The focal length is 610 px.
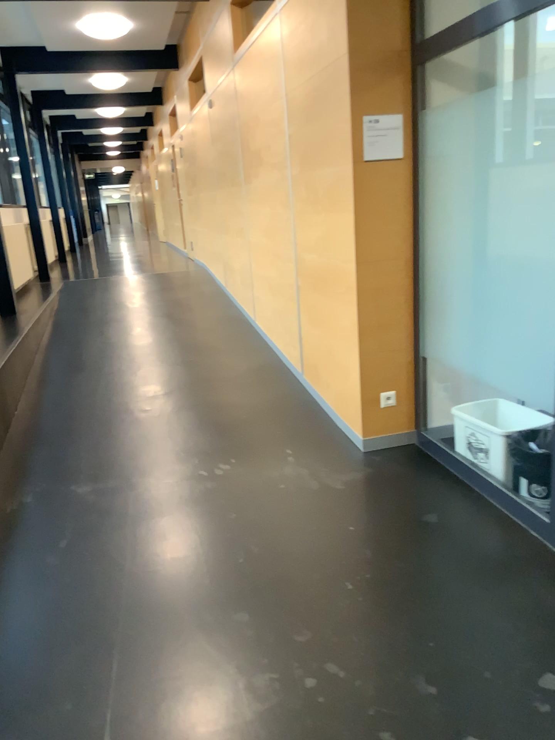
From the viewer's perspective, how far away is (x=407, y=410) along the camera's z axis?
135 inches

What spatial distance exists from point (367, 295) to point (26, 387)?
9.16 feet

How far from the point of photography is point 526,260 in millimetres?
2369

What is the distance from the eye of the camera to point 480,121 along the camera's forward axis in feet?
10.1

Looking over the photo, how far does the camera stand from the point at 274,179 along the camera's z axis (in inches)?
180

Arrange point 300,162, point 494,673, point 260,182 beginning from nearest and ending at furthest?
1. point 494,673
2. point 300,162
3. point 260,182

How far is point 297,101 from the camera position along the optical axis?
3846 millimetres

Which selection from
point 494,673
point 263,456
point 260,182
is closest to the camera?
point 494,673

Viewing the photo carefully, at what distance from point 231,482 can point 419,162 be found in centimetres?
190

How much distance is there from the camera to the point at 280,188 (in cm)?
444

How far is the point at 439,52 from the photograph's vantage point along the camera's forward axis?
277 centimetres

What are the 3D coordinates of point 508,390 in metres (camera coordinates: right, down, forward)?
(0.97, 0.12, 2.57)

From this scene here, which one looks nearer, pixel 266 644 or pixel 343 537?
pixel 266 644

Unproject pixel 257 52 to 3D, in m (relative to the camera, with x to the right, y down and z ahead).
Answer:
(-0.14, -2.36, 4.67)

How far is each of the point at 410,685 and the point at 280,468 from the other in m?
1.60

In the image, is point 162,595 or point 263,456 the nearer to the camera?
point 162,595

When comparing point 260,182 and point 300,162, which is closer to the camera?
point 300,162

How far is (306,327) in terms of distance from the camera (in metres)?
4.22

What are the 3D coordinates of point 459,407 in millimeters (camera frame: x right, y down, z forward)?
(960, 239, 3211)

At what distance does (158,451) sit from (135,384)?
1.17 metres

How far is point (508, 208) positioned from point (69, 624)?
2271 millimetres

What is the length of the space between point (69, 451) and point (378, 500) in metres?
1.90

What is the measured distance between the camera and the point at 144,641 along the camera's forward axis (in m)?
2.06
